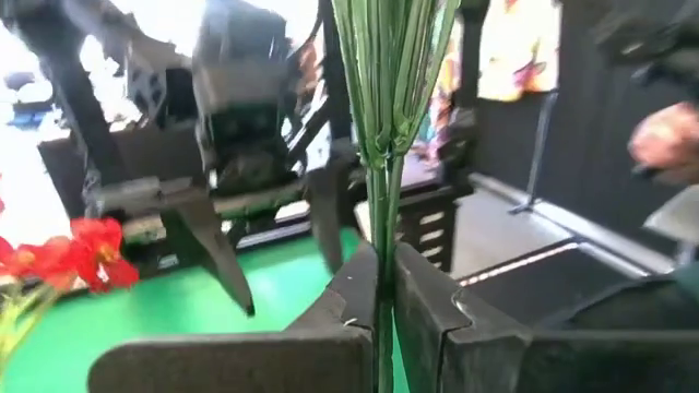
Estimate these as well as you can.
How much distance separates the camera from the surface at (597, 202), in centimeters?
202.9 centimeters
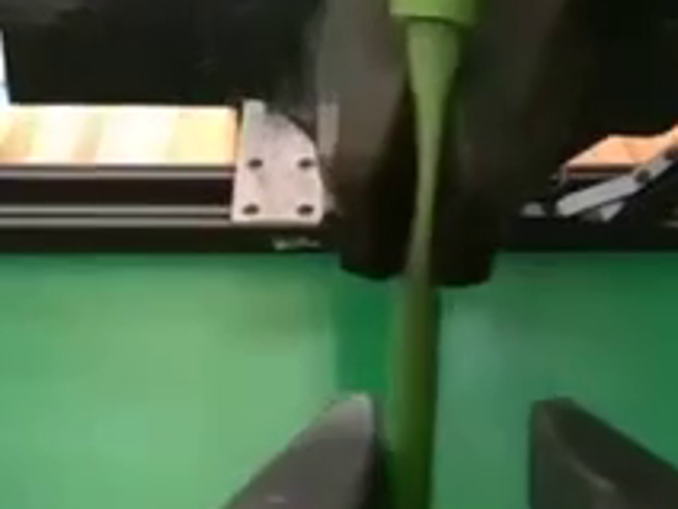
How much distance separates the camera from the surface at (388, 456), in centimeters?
9.1 centimeters
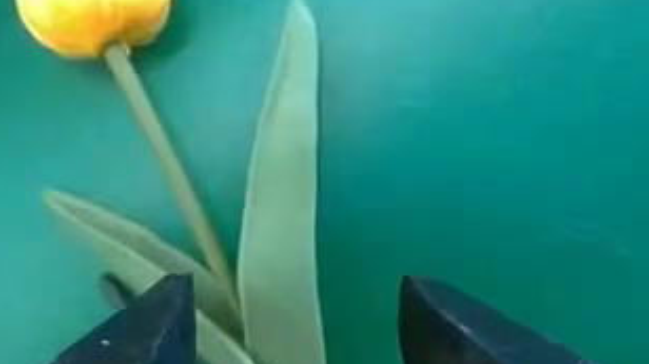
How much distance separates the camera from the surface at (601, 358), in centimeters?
15.4 centimeters
